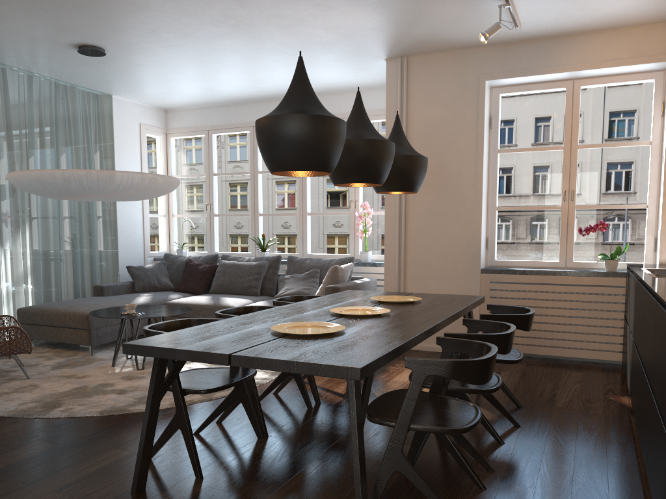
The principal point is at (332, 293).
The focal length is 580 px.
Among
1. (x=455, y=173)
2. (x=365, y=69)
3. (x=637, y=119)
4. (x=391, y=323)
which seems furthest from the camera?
(x=637, y=119)

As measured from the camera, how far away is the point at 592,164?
50589 mm

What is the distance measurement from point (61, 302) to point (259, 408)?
11.6ft

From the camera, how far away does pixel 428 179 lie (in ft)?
17.8

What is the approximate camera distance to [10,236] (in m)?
5.77

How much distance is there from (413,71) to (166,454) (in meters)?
4.10

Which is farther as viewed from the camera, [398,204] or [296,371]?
[398,204]

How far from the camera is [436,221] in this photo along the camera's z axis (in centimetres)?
543

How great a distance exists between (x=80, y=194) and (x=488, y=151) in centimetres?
368

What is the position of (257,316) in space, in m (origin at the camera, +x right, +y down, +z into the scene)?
(-0.42, 0.13, 3.20)

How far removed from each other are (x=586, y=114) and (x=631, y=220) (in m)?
10.2

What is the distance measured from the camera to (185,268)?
273 inches

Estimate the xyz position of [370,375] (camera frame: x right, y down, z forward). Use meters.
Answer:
(0.15, 0.33, 2.30)

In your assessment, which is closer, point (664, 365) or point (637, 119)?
point (664, 365)

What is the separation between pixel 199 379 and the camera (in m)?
2.94

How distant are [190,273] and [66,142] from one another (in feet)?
6.40

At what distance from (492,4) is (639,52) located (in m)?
1.39

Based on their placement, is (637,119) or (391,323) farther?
(637,119)

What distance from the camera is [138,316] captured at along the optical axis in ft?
15.1

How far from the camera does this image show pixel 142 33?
477cm

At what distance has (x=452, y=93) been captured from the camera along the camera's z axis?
207 inches

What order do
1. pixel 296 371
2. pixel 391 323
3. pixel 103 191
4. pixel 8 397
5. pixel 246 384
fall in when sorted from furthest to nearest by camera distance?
pixel 103 191
pixel 8 397
pixel 246 384
pixel 391 323
pixel 296 371

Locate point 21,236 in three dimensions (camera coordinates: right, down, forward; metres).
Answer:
(-3.19, -0.58, 5.88)
